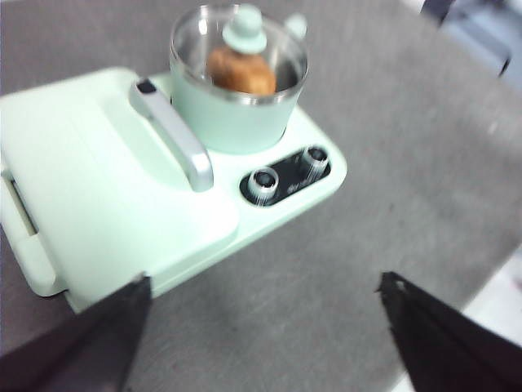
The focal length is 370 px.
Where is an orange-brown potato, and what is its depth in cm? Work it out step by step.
Location: (234, 71)
Opposite edges: (207, 62), (275, 79)
Size in the image = sqrt((275 - 207)^2 + (79 - 62)^2) = 70 px
Actual size: about 8.4 cm
Distance = focal length * actual size / size in the image = 370 * 8.4 / 70 = 44.4 cm
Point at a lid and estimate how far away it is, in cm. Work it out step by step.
Location: (209, 28)
Opposite edges: (180, 18), (299, 89)
Size in the image = sqrt((299 - 180)^2 + (89 - 18)^2) = 139 px
Actual size: about 15.7 cm
Distance = focal length * actual size / size in the image = 370 * 15.7 / 139 = 41.8 cm
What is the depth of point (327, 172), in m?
0.467
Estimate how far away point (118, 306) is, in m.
0.099
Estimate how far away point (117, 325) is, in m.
0.099
